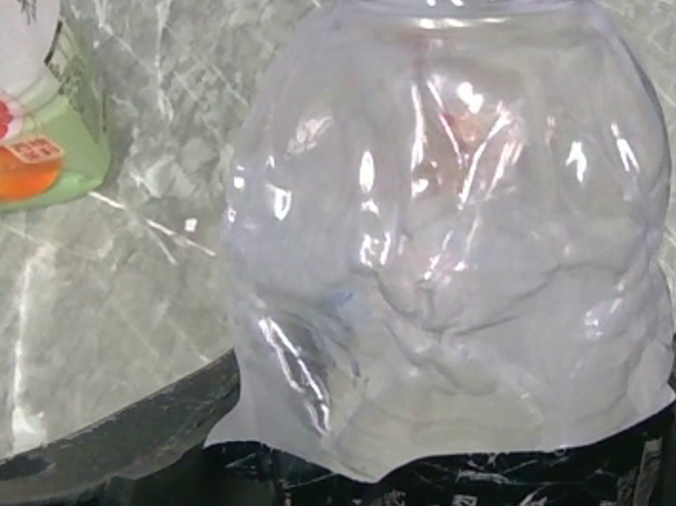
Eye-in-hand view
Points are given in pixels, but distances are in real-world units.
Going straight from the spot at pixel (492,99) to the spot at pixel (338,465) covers 41 mm.
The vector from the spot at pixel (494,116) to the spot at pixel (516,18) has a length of 10 mm.
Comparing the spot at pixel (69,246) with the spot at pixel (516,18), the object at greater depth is the spot at pixel (69,246).
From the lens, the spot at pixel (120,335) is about 433 mm away.
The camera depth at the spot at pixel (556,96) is 78 mm.
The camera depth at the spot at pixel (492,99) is 77 mm.
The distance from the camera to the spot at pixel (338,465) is 88 mm.
